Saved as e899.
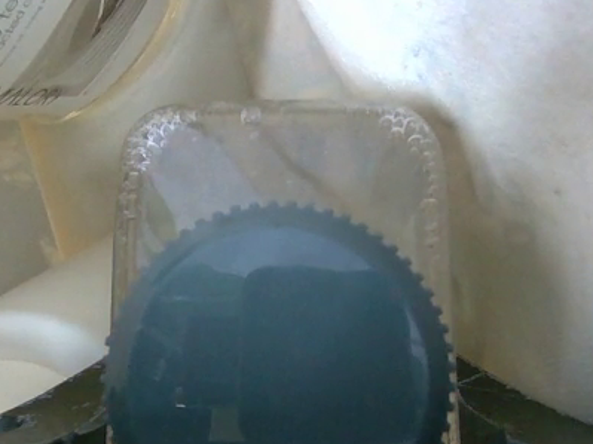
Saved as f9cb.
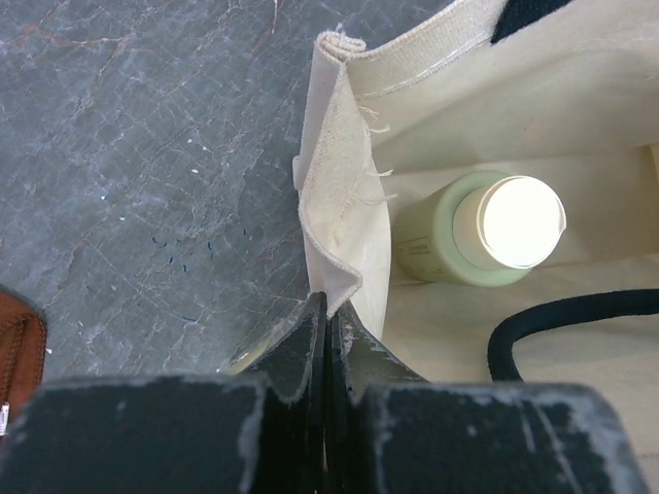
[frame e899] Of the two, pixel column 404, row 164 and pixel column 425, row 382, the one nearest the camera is pixel column 425, row 382.
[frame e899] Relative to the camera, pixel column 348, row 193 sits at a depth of 9.6 cm.
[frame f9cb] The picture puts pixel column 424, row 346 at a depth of 31.4 cm.
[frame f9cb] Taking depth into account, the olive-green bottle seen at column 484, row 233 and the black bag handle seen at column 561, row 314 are 14.5 cm apart.
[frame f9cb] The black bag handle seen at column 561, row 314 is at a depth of 28.4 cm.
